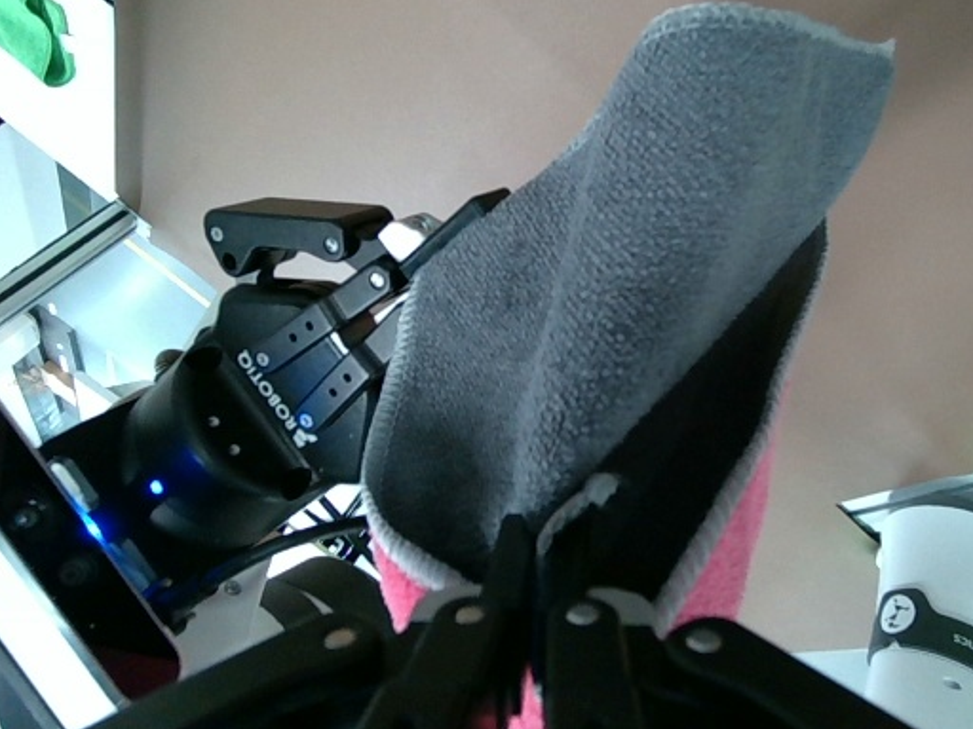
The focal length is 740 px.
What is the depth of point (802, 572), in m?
0.92
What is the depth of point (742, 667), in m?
0.10
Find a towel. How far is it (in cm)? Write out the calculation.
Position in the image: (595, 344)
Edge pixels: (542, 553), (701, 6)
Apparent size = √((701 - 542)² + (553 - 6)²) = 570 px
Real size ≈ 11.9 cm
Depth = focal length · real size / apparent size = 740 · 11.9 / 570 = 15.4 cm
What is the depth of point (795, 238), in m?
0.17
